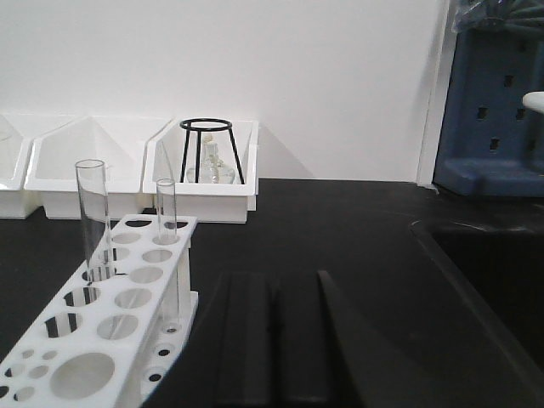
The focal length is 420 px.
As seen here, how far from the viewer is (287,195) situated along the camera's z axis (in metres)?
0.731

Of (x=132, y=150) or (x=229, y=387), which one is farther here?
(x=132, y=150)

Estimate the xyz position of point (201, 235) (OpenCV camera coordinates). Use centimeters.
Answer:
(-9.6, 6.2, 58.0)

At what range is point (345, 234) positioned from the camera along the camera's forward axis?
59.7cm

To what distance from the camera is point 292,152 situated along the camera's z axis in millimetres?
800

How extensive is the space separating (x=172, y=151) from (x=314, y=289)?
24.65 inches

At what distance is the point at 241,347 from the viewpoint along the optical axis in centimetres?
8.0

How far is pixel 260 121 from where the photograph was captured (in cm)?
77.8

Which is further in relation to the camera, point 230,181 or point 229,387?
point 230,181

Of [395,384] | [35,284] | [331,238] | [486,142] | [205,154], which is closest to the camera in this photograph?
[395,384]

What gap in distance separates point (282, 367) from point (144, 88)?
0.746 m

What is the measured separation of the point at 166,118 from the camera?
77.2cm

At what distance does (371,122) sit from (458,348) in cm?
47.9

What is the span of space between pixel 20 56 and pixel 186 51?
0.284m

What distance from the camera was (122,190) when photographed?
1.877 ft

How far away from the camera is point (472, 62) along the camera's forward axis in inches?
28.32

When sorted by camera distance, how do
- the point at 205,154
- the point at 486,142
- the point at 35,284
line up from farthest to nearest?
the point at 486,142 > the point at 205,154 > the point at 35,284

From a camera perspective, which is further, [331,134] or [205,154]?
[331,134]

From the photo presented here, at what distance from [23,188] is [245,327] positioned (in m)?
0.588

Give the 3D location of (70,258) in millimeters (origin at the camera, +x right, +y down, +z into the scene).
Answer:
(-242, 82, 510)

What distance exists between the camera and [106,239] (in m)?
0.297

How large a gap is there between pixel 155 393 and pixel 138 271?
259 millimetres

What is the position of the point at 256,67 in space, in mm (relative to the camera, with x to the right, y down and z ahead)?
(-27, -218, 744)
